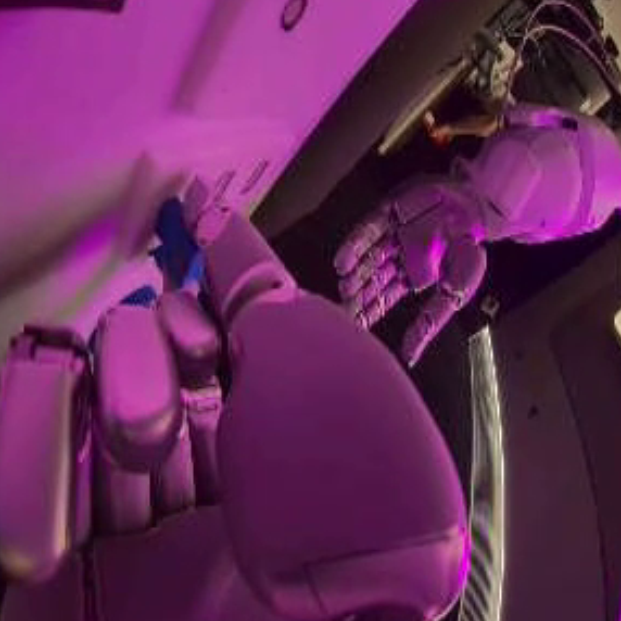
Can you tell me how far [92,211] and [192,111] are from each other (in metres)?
0.047

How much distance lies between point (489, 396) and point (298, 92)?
2366 mm

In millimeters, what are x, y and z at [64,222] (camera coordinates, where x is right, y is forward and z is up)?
(-81, 73, 26)

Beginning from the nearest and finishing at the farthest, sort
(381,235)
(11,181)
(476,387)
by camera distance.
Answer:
(11,181) → (381,235) → (476,387)

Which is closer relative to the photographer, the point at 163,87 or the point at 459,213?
the point at 163,87

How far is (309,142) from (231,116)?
0.502ft

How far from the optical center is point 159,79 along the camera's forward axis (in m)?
0.068

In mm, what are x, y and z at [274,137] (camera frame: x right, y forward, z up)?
(-19, 170, 86)

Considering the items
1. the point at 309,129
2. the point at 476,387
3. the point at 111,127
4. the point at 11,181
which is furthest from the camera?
the point at 476,387

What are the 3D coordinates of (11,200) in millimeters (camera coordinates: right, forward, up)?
(-77, 47, 26)

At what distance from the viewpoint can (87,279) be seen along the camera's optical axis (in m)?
0.111

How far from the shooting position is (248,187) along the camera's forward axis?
0.644 feet

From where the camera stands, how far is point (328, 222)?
141.7 cm

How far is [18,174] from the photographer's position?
4.5 centimetres

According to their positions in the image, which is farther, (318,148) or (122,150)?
(318,148)

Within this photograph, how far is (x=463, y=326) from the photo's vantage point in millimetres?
2550

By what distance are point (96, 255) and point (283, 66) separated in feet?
0.352

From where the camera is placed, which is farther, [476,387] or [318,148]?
[476,387]

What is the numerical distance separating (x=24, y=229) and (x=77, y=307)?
7.6cm

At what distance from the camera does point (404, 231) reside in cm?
29.4

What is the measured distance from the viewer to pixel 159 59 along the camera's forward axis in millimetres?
62

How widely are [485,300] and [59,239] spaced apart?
10.009 feet

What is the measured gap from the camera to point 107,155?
0.071 m
